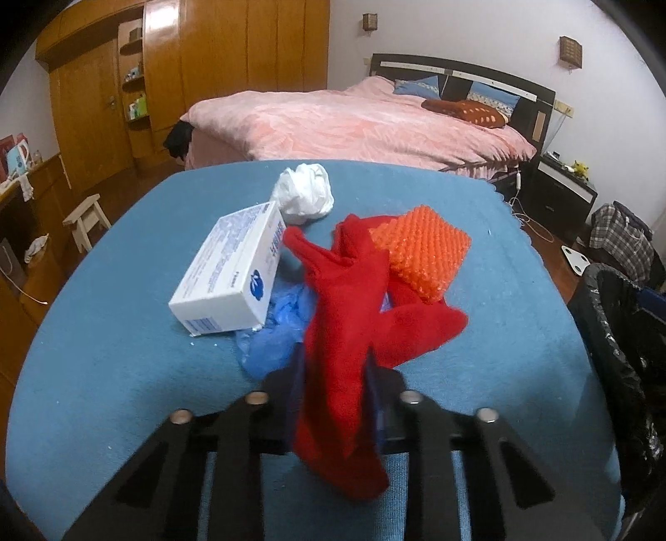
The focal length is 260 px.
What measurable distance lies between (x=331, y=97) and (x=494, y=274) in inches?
61.60

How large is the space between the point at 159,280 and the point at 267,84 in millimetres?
3224

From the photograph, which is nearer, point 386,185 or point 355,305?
point 355,305

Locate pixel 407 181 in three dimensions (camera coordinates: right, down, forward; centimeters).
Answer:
(10.8, -14.9, 34.0)

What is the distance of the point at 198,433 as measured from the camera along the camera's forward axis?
5.9 cm

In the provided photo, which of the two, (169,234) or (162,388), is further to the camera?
(169,234)

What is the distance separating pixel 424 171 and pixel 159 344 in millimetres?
431

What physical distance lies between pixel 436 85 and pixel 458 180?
6.978 feet

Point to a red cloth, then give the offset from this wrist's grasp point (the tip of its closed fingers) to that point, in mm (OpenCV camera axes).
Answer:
(346,316), offset (6, -21, -26)

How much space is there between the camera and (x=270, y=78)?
2.246 meters

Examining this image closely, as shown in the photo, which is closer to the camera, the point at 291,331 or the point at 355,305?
the point at 355,305

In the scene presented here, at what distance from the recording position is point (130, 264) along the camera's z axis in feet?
0.675

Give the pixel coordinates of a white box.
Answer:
(233,275)

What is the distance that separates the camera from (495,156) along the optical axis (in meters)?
0.883

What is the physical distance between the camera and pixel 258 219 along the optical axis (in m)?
0.177

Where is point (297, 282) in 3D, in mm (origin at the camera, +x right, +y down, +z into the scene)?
(-26, -1, 191)

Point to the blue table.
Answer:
[104,354]

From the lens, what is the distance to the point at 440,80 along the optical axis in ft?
5.193

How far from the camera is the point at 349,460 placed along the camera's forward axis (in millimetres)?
88

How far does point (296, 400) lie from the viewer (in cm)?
8.4

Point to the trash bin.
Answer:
(624, 354)

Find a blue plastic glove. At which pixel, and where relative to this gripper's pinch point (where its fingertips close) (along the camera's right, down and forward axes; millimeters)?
(271, 337), offset (-32, -7, -1)

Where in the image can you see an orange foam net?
[421,250]
